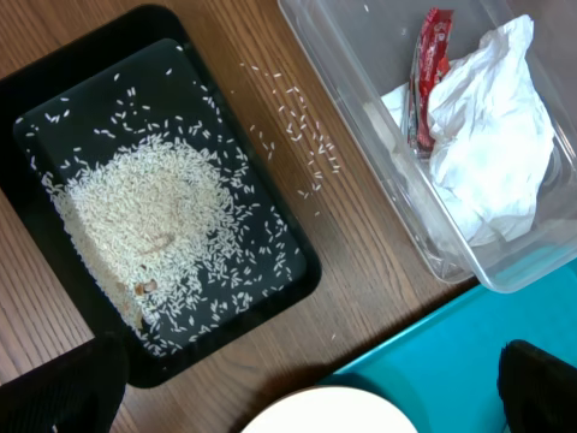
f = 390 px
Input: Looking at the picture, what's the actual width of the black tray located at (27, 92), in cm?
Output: approximately 19.4 centimeters
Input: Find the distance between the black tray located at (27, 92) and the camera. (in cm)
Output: approximately 31.8 centimeters
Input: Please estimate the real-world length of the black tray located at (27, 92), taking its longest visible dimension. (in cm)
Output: approximately 27.5 centimeters
